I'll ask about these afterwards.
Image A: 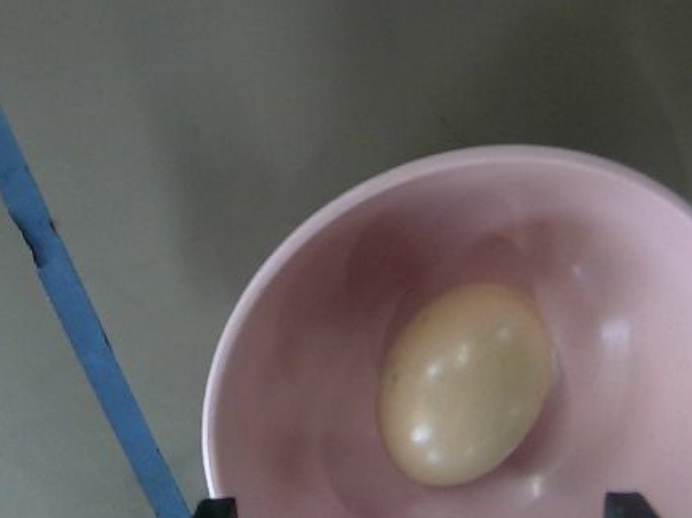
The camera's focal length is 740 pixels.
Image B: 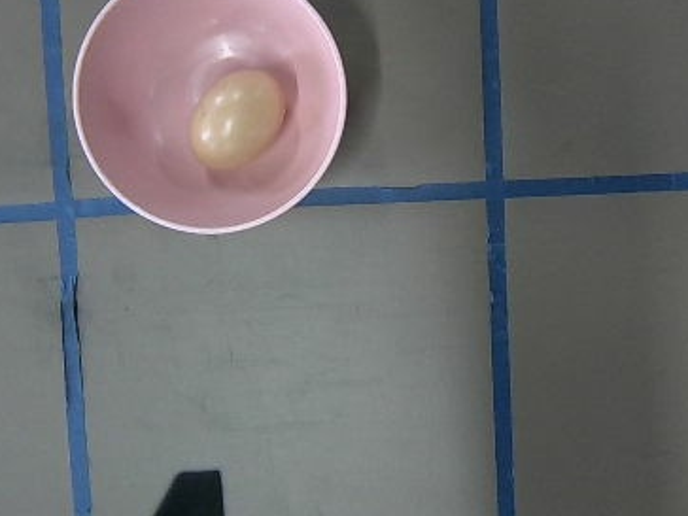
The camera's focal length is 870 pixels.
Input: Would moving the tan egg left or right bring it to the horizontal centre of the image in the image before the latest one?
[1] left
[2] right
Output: [1] left
